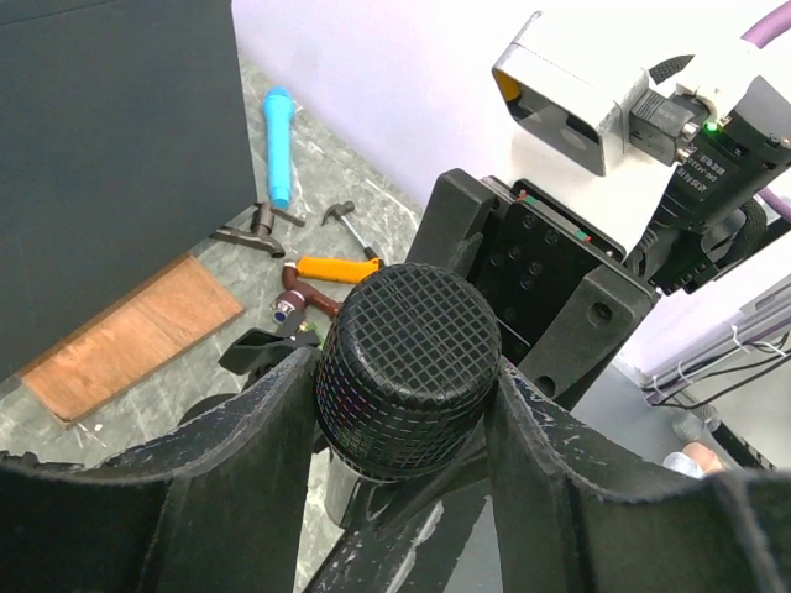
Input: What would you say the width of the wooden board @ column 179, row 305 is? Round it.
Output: about 3 in
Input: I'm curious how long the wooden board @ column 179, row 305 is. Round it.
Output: about 8 in
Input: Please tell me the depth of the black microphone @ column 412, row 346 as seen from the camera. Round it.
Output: about 5 in
